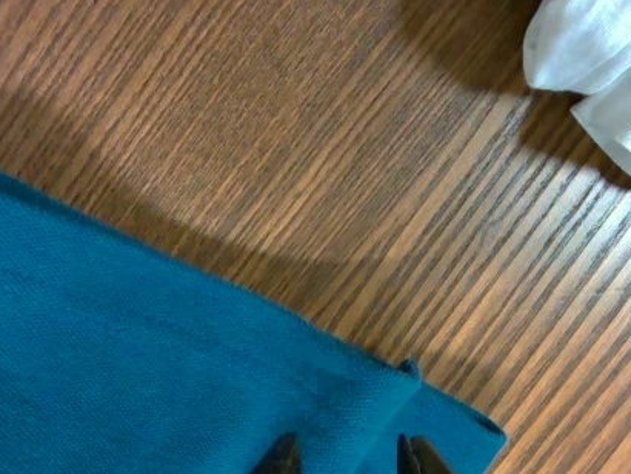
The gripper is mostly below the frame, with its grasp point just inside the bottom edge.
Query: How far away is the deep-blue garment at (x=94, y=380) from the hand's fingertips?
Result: roughly 8.5 cm
